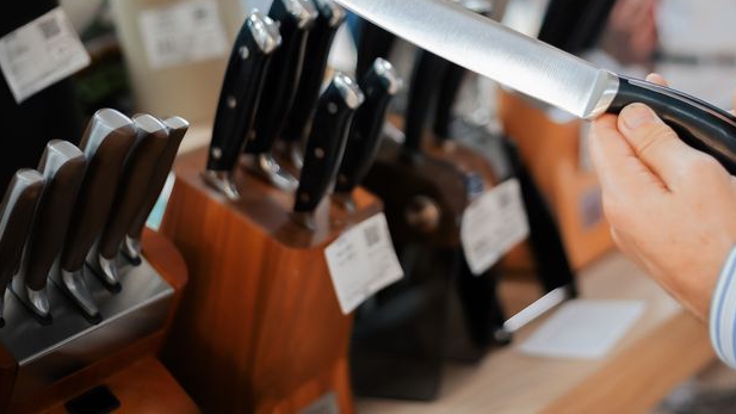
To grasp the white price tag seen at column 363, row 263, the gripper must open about 2 inches.
